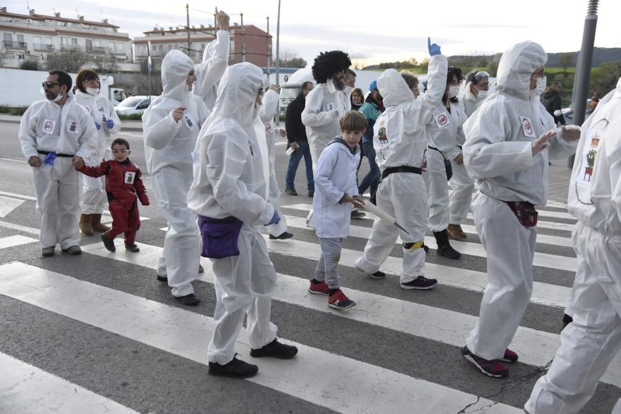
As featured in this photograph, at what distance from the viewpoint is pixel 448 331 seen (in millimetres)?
4477

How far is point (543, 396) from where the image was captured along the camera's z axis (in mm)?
2969

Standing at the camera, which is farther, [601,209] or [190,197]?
[190,197]

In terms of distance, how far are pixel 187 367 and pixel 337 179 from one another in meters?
2.00

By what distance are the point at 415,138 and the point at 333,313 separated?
5.80ft

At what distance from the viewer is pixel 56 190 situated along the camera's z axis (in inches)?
257

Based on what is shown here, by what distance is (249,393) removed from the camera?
3.52 meters

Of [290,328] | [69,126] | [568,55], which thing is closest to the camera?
[290,328]

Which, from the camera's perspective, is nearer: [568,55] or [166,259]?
[166,259]

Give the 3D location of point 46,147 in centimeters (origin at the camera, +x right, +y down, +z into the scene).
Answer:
(-296, -67, 642)

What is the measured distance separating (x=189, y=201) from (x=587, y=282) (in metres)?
2.38

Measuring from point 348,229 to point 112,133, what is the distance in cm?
494

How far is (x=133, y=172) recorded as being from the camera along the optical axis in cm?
670

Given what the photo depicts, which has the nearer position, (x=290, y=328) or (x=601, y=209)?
(x=601, y=209)

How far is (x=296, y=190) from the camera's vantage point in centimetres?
1091

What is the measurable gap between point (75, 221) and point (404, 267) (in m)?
3.78

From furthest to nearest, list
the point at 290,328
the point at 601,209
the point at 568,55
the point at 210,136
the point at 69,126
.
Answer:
the point at 568,55 → the point at 69,126 → the point at 290,328 → the point at 210,136 → the point at 601,209

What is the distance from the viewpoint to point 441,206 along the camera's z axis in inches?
263

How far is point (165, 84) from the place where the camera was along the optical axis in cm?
526

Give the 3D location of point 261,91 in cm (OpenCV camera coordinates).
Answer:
(-32, -76, 377)

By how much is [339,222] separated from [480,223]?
138cm

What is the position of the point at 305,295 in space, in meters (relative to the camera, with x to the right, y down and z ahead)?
(-0.05, 0.82, 5.27)

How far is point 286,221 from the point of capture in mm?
8297
